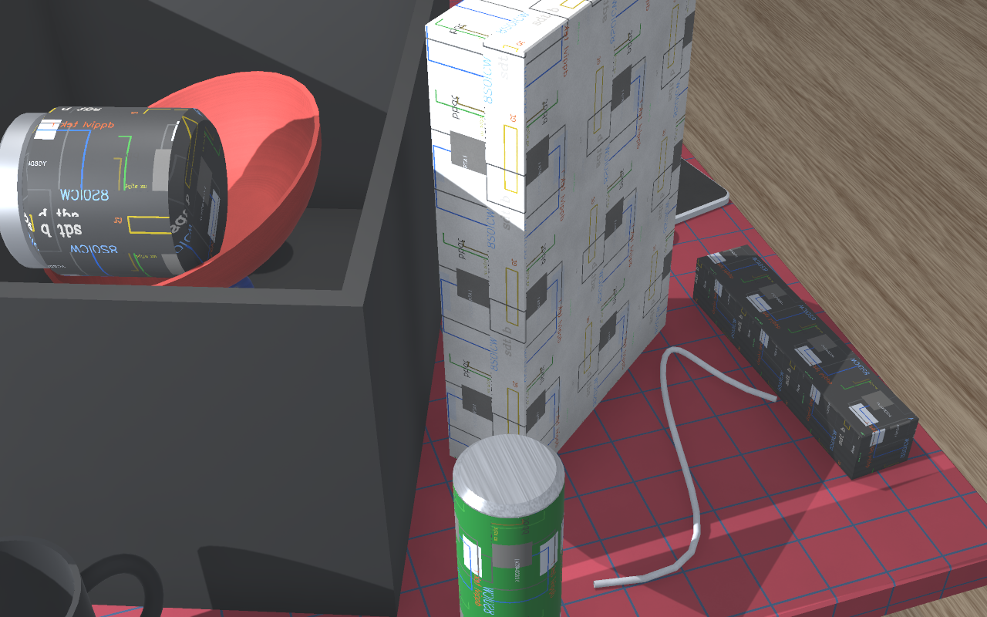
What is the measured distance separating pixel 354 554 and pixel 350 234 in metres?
0.363

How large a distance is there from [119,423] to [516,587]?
20.7cm

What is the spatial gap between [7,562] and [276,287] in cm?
34.1

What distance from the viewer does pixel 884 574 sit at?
68.3cm

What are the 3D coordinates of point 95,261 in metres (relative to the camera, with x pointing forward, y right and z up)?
(0.618, -0.204, 0.024)

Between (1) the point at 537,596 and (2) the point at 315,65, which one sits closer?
(1) the point at 537,596

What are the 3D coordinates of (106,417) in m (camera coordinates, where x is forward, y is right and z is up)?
(0.581, -0.186, -0.052)

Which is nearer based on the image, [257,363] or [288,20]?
[257,363]

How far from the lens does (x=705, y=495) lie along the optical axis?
731mm

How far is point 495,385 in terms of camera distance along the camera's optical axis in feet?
2.280

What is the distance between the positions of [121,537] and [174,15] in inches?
16.06

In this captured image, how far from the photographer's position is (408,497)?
0.702 metres

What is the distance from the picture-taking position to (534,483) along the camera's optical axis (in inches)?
22.07

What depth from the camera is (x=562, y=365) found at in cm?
71.8

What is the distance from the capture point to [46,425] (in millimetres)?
587

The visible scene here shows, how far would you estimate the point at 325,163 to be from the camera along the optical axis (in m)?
0.944

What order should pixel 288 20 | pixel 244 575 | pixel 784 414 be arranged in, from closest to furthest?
pixel 244 575 → pixel 784 414 → pixel 288 20
